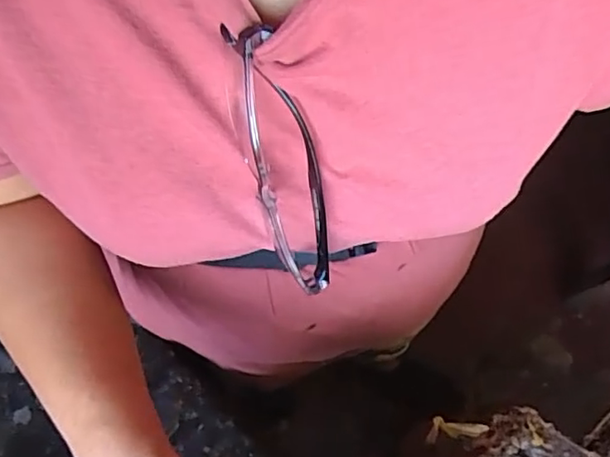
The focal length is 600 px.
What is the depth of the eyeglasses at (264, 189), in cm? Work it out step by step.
Opposite edges: (252, 25), (316, 293)
True span ~ 12.0 cm
Span in pixels = sqrt((316 - 252)**2 + (293 - 25)**2) = 276 px
Distance from the camera = focal length * true span / span in pixels = 600 * 12.0 / 276 = 26.1 cm
